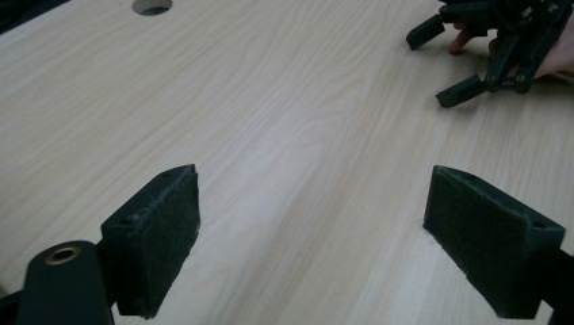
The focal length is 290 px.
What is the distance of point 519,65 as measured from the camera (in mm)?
274

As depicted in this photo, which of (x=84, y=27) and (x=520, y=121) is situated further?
(x=84, y=27)

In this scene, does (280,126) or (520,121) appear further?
(520,121)

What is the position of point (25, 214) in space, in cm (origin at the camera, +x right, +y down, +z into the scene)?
(-20.1, 4.0, 22.3)

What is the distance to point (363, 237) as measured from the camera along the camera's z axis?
0.758 feet

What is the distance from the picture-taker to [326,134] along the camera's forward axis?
0.922 ft

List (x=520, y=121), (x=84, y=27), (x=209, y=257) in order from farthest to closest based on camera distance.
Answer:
(x=84, y=27)
(x=520, y=121)
(x=209, y=257)

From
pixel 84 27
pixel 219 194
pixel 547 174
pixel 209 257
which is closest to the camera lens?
pixel 209 257

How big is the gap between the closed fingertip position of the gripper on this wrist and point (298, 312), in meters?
0.13

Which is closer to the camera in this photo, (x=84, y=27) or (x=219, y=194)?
(x=219, y=194)

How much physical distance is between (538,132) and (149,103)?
39.5 centimetres

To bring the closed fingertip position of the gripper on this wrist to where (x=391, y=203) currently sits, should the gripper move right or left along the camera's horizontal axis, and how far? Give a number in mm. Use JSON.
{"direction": "right", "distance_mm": 79}

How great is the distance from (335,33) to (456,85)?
0.16 m

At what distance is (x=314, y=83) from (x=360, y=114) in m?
0.06

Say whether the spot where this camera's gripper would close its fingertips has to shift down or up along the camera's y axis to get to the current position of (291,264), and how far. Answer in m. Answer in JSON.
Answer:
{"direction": "down", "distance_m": 0.068}

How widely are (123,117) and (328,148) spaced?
0.20 m

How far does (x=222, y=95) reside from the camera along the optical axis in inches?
11.76

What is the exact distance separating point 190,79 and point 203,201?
0.14m

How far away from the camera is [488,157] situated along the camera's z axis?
279 mm

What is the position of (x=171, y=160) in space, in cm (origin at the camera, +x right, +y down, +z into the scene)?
(-10.1, -0.2, 25.6)

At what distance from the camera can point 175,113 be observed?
28.3cm

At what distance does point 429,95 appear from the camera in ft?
1.04

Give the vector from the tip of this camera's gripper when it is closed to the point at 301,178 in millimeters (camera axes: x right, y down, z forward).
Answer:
(3, 6, 141)

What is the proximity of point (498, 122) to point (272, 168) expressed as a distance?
0.795 feet

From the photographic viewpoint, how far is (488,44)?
37.2cm

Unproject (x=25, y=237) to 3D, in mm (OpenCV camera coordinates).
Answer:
(-193, 55, 214)

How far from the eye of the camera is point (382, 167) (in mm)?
266
